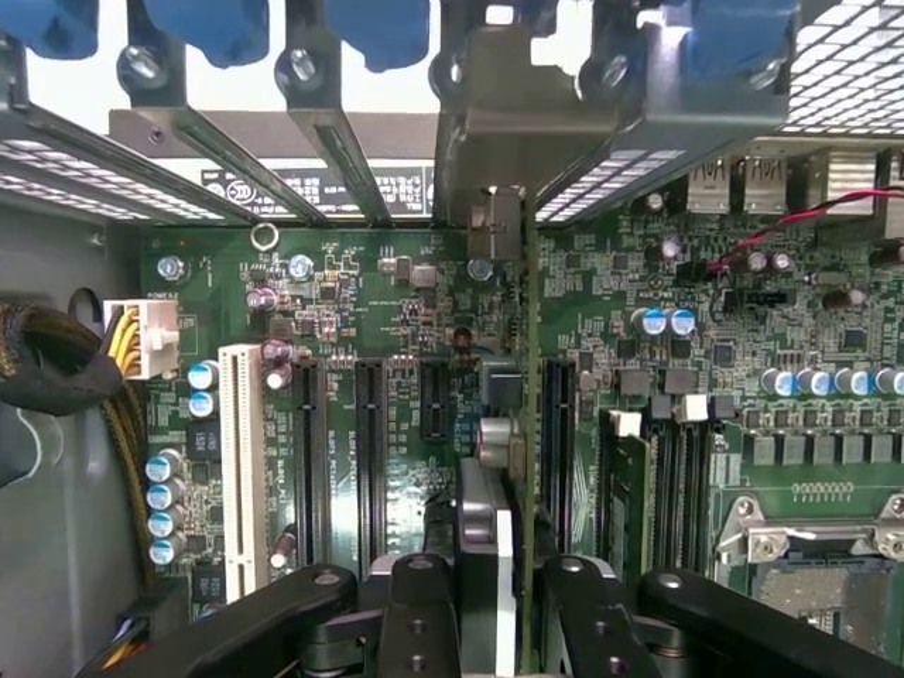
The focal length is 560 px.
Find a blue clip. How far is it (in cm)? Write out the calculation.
Pixel: (382, 30)
Edge pixels: (338, 36), (428, 36)
Size in pixels = 428 − 338 = 90 px
Actual size ≈ 1.1 cm
Distance = focal length × actual size ÷ size in pixels = 560 × 1.1 ÷ 90 = 6.8 cm
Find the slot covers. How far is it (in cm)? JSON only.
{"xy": [325, 143], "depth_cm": 8.9}
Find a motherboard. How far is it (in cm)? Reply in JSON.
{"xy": [705, 410], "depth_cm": 17.1}
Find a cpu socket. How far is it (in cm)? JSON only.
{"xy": [818, 543], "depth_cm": 19.2}
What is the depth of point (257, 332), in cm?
18.1
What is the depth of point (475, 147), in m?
0.09
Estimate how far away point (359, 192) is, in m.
0.13
